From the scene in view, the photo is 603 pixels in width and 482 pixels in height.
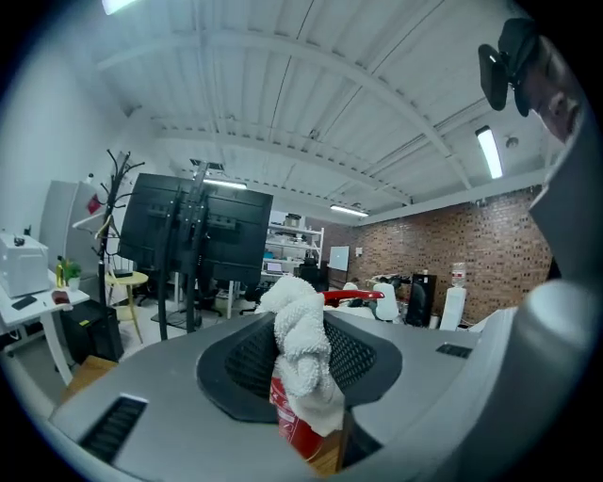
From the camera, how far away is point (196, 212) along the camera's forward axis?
0.801 m

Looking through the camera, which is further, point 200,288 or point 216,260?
point 200,288

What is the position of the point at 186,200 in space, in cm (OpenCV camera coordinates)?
(-73.9, -23.9, 80.0)

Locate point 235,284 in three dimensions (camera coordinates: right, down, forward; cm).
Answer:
(-135.4, 106.3, 290.8)

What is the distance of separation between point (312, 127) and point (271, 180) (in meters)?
1.779

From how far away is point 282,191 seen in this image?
11.735 ft

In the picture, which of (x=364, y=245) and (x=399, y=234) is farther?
(x=364, y=245)

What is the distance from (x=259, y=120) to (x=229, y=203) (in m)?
1.444

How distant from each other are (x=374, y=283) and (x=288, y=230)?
254.8 cm

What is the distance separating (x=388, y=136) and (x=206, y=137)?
2621 millimetres

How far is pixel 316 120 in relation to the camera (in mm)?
1512

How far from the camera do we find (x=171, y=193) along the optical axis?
0.804m

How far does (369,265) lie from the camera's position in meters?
3.922

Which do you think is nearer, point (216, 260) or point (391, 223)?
point (216, 260)

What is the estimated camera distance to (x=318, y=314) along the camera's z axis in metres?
0.082

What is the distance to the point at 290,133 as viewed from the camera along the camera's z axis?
1767 millimetres

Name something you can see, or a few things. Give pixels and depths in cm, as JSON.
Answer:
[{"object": "bunched white cloth", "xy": [301, 354], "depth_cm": 7.0}]

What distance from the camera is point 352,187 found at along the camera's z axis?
3.119 meters
